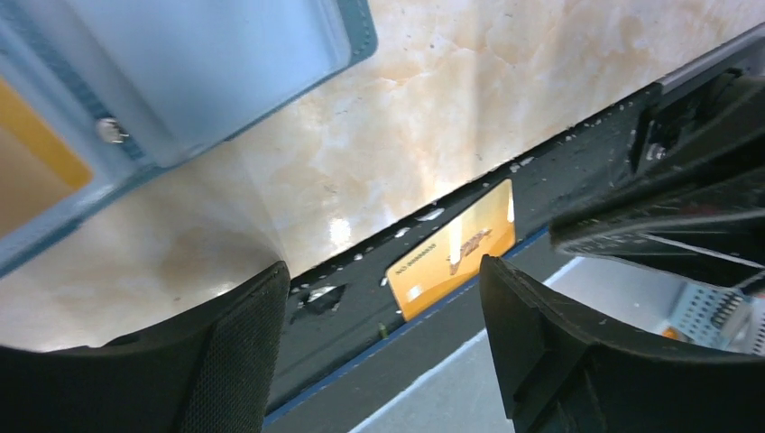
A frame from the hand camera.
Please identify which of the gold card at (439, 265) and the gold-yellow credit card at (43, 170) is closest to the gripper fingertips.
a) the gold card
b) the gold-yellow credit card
a
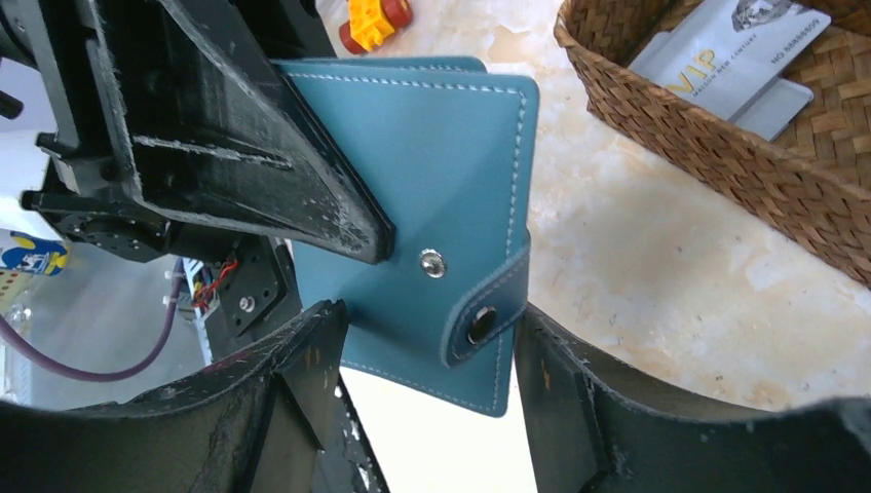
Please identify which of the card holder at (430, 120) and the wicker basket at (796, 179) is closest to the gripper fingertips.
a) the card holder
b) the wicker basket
a
